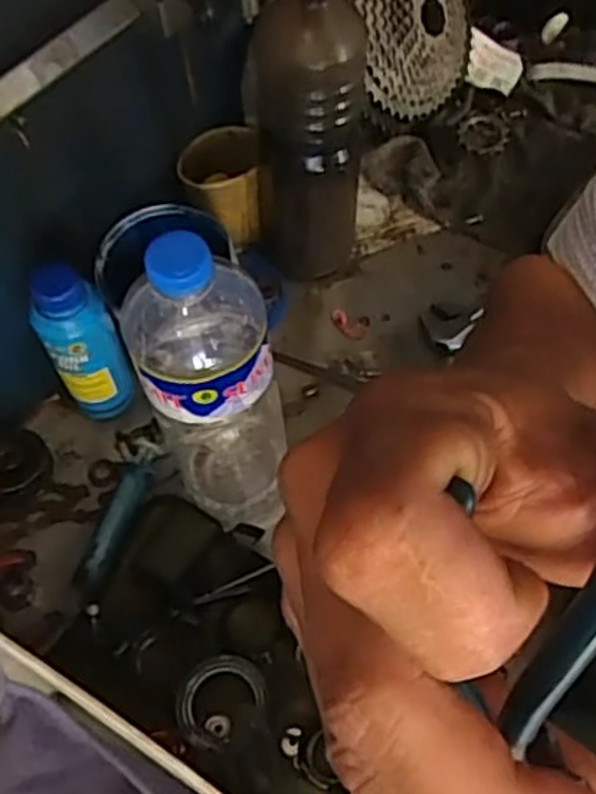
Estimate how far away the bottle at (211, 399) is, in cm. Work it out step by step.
Endpoints: (175, 230), (261, 530)
True span: about 19.3 cm
Span in pixels = sqrt((261 - 175)^2 + (530 - 230)^2) = 312 px
Focal length: about 810 px
Distance from the camera = focal length * true span / span in pixels = 810 * 19.3 / 312 = 50.1 cm
